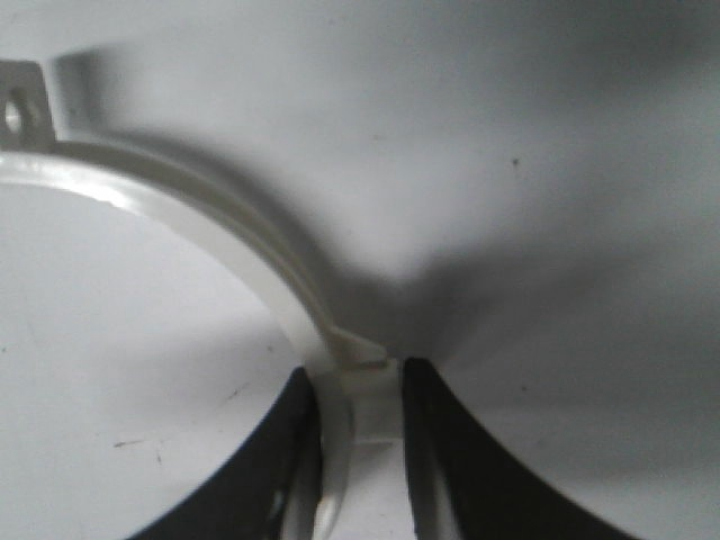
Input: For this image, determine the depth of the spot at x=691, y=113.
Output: about 0.118 m
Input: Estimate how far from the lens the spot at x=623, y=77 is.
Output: about 0.117 m
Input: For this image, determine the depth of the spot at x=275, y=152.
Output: about 0.124 m
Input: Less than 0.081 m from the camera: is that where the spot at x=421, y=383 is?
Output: no
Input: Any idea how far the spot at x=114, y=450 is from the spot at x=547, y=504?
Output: about 0.120 m
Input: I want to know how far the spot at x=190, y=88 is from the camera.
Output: about 0.121 m
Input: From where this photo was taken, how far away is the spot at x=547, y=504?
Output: about 0.066 m
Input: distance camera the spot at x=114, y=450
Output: about 0.147 m
